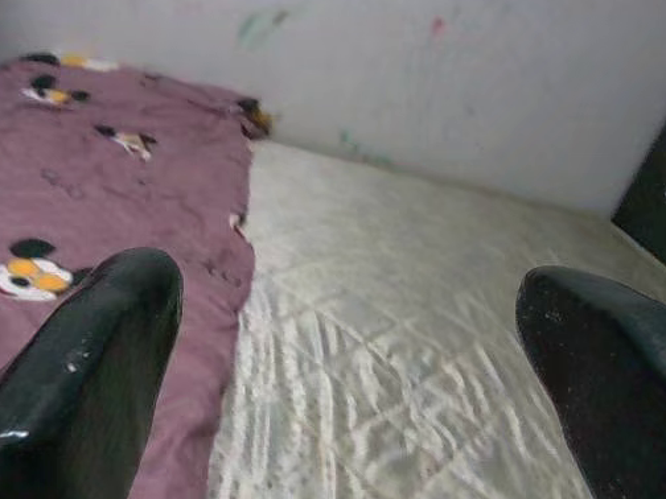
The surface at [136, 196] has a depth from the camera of 86.7 cm.
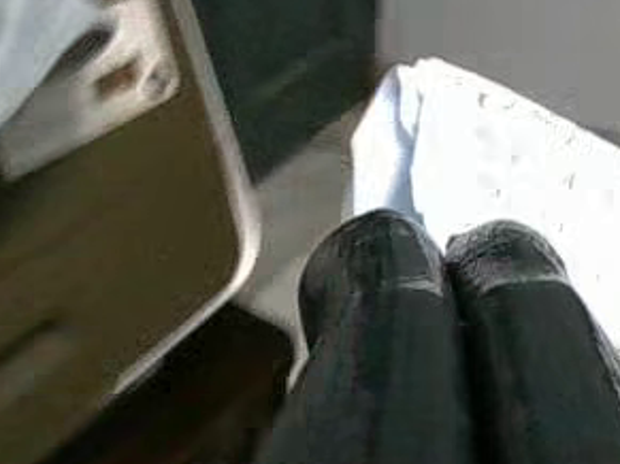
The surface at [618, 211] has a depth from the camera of 13.6 cm.
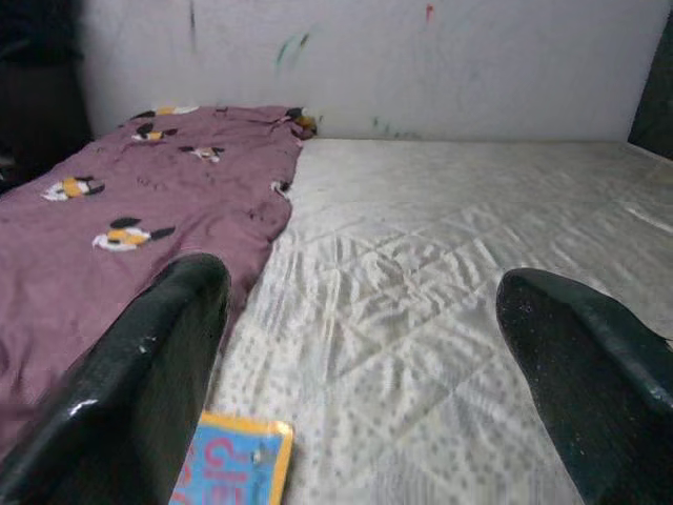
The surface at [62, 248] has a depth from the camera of 69.8 cm.
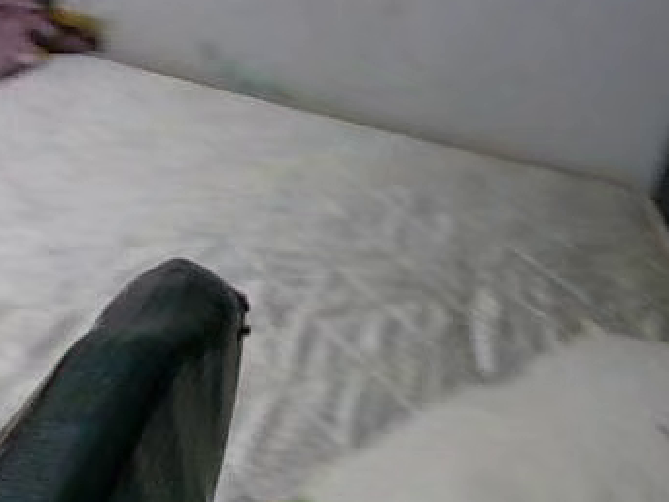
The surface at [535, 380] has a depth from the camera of 56.5 cm.
